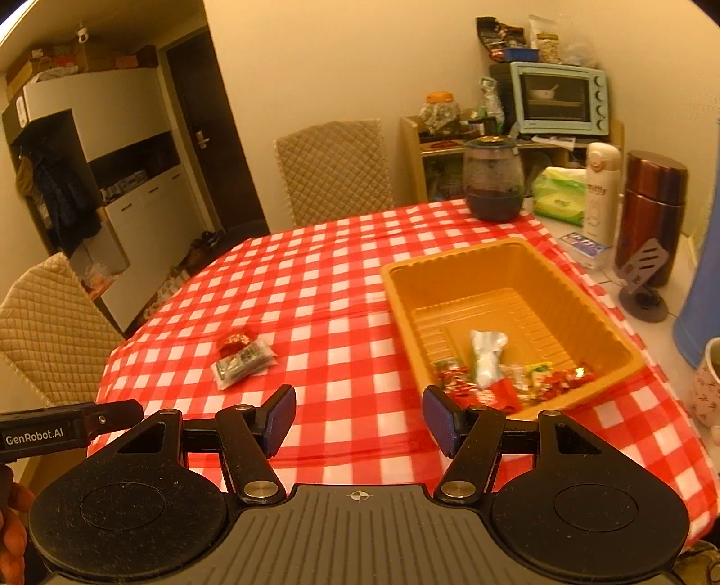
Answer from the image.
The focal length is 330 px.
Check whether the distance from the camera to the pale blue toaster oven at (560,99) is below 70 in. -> Yep.
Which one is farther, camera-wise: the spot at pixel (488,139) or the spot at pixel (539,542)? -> The spot at pixel (488,139).
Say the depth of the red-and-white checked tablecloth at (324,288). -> 21.5 in.
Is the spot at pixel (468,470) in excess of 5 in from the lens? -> Nope.
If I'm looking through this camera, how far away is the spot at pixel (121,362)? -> 19.7 in.
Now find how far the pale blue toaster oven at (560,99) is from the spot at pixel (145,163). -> 118.3 in.
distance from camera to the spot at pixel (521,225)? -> 23.2 in.
